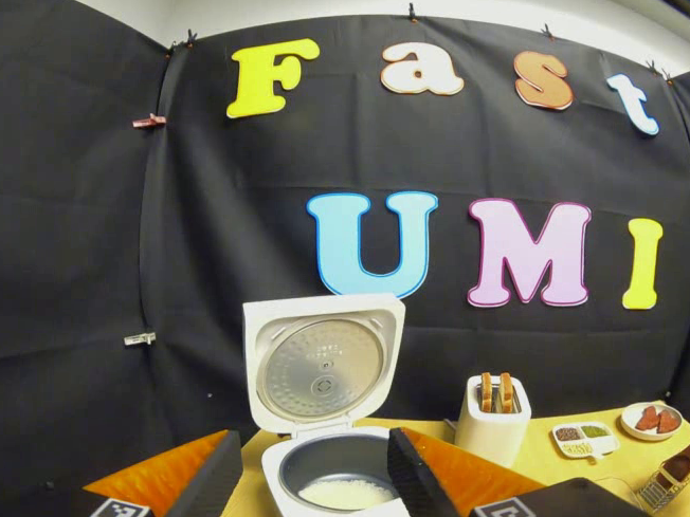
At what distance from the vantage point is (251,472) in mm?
537

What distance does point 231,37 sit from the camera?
0.895 metres

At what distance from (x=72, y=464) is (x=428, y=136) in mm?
1366

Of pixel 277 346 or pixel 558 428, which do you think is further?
pixel 558 428

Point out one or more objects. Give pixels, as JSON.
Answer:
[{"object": "wire chopstick holder", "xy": [655, 491]}]

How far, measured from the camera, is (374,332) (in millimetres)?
485

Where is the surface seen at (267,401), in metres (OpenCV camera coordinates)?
(-0.110, 0.236, 0.443)

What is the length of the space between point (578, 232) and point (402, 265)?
0.512m

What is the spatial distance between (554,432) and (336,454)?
1.781 feet

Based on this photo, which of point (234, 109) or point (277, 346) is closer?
point (277, 346)

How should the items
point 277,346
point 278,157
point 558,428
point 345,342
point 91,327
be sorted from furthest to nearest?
1. point 278,157
2. point 91,327
3. point 558,428
4. point 345,342
5. point 277,346

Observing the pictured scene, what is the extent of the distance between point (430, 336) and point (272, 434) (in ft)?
1.609

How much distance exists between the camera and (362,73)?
861 mm

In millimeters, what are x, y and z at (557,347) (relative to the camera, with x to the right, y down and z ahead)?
(585, 258, 763)

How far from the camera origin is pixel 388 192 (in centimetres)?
85.8

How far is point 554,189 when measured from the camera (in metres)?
0.786

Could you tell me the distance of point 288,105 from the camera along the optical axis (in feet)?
2.903

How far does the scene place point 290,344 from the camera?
1.447 feet
